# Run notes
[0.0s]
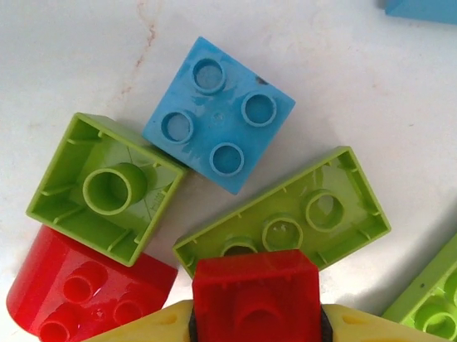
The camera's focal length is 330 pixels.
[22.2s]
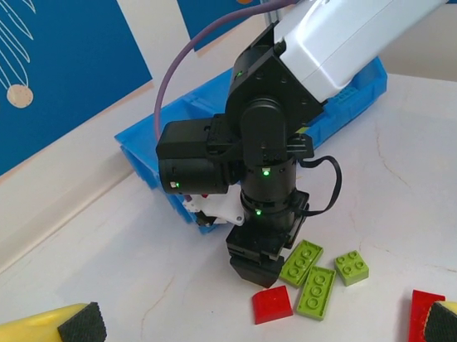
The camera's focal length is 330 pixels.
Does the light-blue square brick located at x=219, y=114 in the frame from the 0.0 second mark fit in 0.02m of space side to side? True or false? false
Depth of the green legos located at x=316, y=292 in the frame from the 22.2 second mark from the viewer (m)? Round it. 0.40
